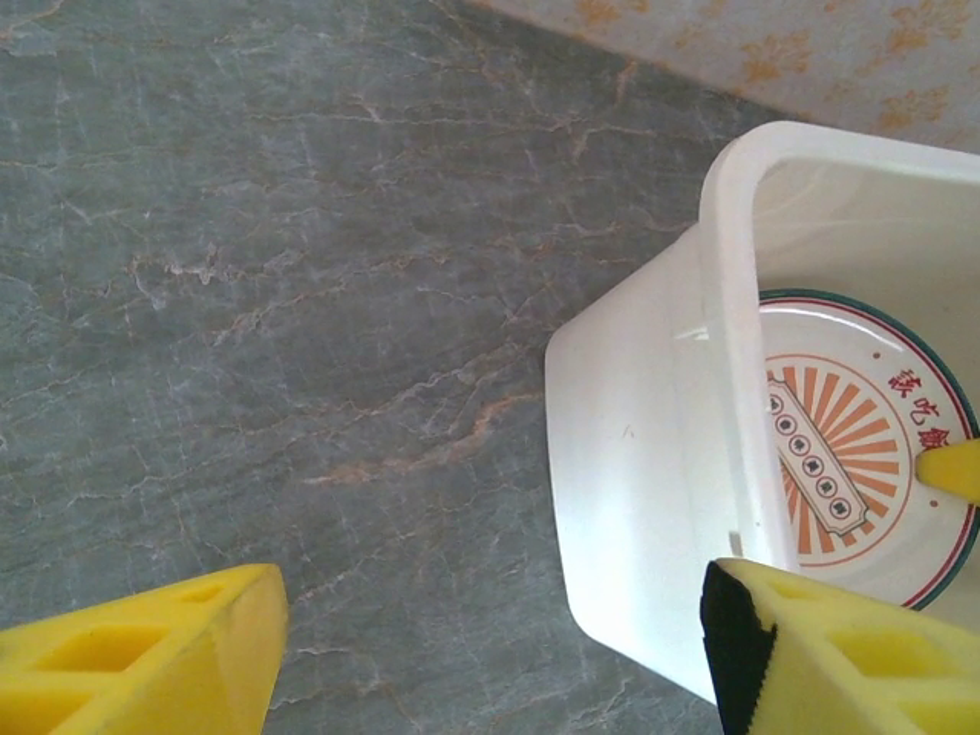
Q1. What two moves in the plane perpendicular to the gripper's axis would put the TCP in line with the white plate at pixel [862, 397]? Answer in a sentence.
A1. It's 20.6 centimeters right and 8.7 centimeters down in the gripper's frame.

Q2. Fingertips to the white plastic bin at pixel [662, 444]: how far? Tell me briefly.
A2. Looks like 16.8 centimeters.

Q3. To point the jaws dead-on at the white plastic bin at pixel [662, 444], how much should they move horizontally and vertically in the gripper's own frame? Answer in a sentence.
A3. You'd move 7.0 centimeters right and 6.3 centimeters down.

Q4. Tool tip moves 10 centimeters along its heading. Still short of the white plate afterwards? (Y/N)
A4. Y.

